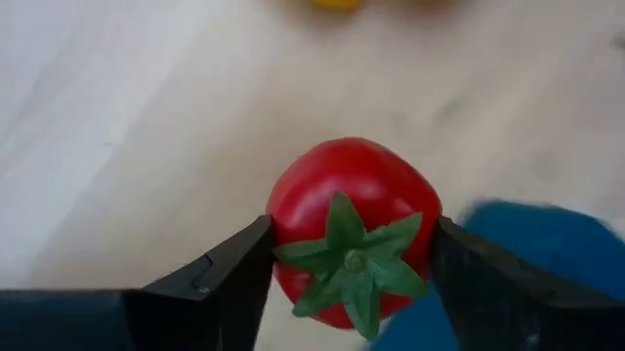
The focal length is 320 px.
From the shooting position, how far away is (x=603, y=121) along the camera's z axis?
23.2cm

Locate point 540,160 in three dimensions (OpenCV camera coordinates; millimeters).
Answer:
(164, -13, 228)

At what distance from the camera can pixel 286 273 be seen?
0.316 ft

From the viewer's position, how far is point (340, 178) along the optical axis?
0.299 feet

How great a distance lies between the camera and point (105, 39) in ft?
0.548

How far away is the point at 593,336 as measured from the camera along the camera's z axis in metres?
0.042

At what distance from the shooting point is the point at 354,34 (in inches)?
7.44

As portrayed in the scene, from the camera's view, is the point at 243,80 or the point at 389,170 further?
the point at 243,80

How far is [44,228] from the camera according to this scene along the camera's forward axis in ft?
0.593

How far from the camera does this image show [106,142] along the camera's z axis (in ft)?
0.582

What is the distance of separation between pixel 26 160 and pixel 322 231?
182 millimetres

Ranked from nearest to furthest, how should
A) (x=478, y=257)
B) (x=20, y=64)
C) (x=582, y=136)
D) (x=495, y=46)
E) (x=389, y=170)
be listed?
(x=478, y=257) < (x=389, y=170) < (x=20, y=64) < (x=495, y=46) < (x=582, y=136)

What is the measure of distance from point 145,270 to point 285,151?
0.115 meters

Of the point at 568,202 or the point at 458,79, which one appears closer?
the point at 458,79

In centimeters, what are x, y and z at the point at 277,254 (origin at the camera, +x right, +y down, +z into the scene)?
(-1.1, 2.2, 9.3)

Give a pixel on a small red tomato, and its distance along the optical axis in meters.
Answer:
[352,219], 0.087 meters

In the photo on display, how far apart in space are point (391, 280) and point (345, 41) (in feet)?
0.492

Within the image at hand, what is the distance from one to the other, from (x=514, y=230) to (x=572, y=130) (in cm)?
8.5
